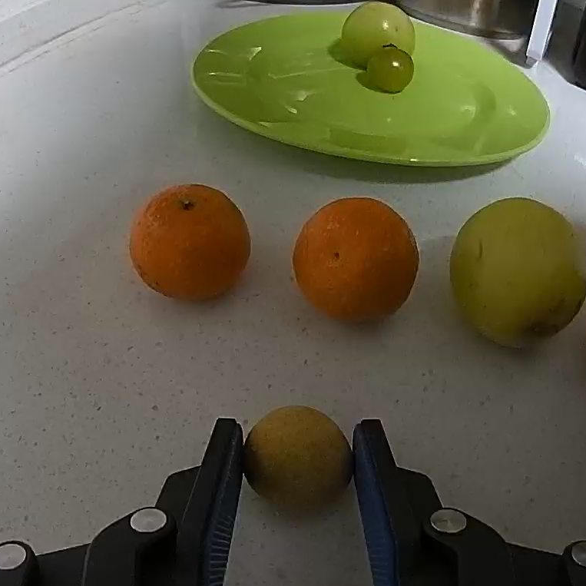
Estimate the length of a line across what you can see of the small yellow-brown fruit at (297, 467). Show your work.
Physical size ≈ 2.7 cm
Edges: (296, 405), (299, 512)
Size in pixels = √((299 − 296)² + (512 − 405)²) = 107 px
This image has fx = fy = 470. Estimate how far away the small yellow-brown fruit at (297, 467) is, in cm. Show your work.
Distance = focal length × physical size / size in pixels = 470 × 2.7 / 107 = 11.9 cm
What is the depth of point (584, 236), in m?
0.201
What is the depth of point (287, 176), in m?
0.216
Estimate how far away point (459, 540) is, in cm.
7.0
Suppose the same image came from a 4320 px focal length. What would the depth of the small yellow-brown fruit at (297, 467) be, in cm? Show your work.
Distance = focal length × physical size / size in pixels = 4320 × 2.7 / 107 = 109.0 cm
